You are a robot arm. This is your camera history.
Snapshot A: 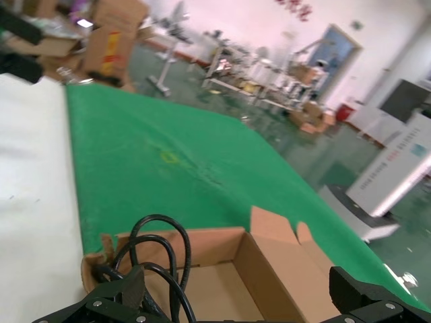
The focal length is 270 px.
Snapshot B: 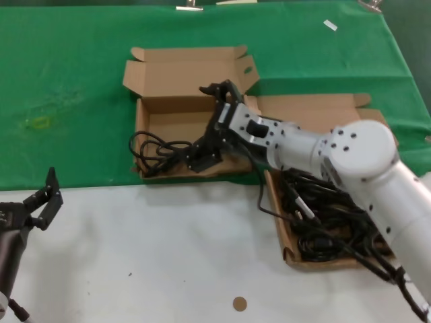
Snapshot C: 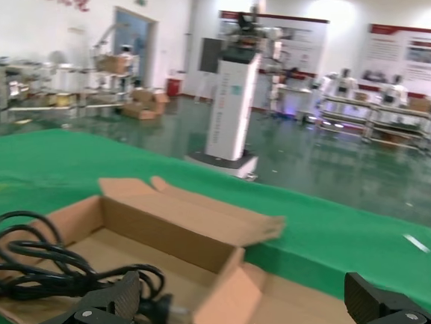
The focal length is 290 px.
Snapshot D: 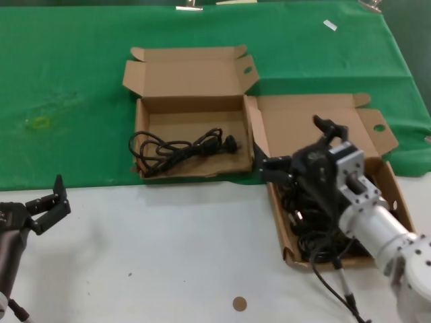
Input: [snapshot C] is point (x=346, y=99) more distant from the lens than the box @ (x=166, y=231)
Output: yes
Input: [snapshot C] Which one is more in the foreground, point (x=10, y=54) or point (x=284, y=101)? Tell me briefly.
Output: For point (x=10, y=54) versus point (x=284, y=101), closer to the camera is point (x=10, y=54).
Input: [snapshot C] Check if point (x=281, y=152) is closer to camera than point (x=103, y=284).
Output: no
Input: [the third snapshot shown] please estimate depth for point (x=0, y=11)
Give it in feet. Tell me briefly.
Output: Point (x=0, y=11) is at a depth of 13.2 feet.
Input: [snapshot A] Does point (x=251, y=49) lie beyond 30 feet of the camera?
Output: no
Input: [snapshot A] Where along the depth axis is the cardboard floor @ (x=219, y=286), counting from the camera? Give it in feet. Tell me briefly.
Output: The depth of the cardboard floor @ (x=219, y=286) is 1.1 feet.
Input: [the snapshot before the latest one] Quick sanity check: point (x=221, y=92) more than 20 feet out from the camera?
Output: no
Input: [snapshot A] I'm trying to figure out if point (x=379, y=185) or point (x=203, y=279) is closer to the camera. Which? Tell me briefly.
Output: The nearer to the camera, of point (x=379, y=185) and point (x=203, y=279), is point (x=203, y=279).
